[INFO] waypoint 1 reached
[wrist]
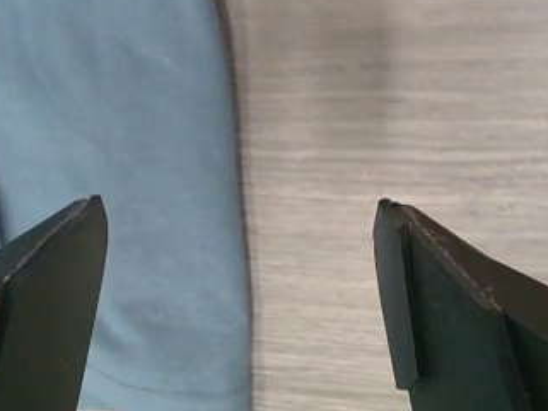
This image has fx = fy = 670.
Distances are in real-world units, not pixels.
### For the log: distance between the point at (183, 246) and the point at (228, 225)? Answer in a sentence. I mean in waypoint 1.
My estimate is 2 cm.

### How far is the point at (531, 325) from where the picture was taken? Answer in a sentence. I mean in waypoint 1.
The depth is 8 cm.

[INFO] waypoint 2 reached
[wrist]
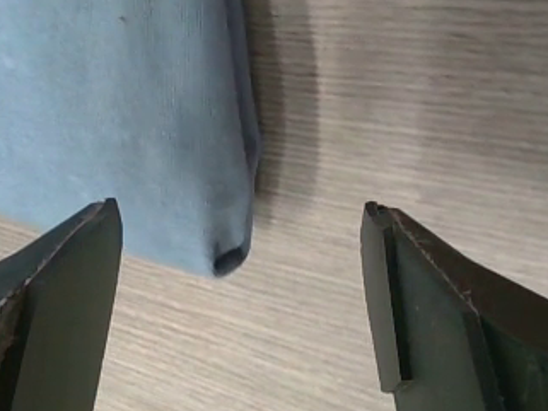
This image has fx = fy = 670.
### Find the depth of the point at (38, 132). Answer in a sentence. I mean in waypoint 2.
That's 19 cm.

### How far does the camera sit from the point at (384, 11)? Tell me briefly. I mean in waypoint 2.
16 cm from the camera.

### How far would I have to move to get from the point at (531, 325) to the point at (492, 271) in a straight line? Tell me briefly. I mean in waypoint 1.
About 2 cm.

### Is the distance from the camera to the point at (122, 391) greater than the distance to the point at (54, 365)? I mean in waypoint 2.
Yes

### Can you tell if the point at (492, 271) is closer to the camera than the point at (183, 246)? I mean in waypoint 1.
Yes

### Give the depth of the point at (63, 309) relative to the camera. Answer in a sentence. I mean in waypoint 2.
The camera is 11 cm from the point at (63, 309).

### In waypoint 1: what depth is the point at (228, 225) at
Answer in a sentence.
The depth is 25 cm.

